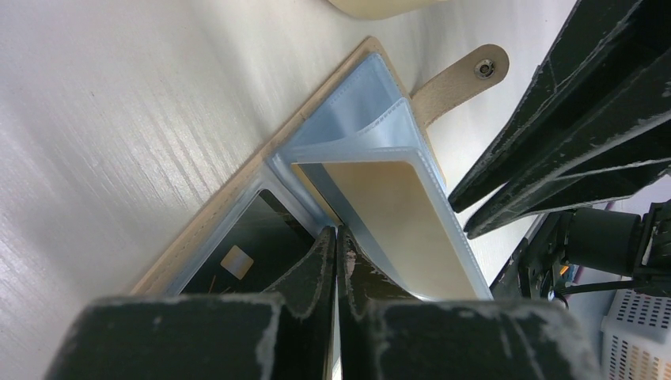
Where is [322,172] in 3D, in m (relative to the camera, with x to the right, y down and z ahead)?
(-0.007, -0.007, 0.131)

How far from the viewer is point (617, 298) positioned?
2.017ft

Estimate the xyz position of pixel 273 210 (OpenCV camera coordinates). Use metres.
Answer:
(-0.026, 0.008, 0.131)

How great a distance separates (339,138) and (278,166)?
0.03 metres

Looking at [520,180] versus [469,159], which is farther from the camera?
[469,159]

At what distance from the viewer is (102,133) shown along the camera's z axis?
0.10 meters

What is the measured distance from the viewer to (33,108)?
8.7 centimetres

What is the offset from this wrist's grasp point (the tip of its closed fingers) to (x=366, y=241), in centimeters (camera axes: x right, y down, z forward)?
(1.3, 0.4, 0.4)

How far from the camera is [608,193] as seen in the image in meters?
0.14

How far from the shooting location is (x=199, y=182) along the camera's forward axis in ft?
0.38

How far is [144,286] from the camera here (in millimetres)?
107

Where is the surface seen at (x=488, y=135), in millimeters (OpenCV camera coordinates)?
(108, -40, 248)

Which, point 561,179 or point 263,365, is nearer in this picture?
point 263,365

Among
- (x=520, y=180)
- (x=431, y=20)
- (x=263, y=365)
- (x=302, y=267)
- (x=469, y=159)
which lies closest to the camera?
(x=263, y=365)

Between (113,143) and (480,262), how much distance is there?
0.25 metres

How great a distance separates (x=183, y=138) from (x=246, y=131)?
0.074 feet

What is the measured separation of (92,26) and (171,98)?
0.03 meters

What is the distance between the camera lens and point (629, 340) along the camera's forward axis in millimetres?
554

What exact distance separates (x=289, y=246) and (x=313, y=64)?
0.07 metres

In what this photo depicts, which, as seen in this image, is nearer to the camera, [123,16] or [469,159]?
[123,16]

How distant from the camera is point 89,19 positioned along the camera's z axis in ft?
0.30

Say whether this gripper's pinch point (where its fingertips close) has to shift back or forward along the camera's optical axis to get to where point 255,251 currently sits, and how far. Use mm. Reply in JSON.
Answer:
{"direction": "back", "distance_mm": 23}

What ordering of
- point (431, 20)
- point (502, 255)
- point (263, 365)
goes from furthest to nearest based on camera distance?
point (502, 255)
point (431, 20)
point (263, 365)

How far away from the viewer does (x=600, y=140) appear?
10.8cm

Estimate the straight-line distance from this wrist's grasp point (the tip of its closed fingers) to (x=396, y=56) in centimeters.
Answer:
9.5

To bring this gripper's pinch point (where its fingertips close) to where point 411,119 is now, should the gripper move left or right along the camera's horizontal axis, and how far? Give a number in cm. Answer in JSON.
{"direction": "right", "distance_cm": 3.9}

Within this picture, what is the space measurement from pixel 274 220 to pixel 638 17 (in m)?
0.14
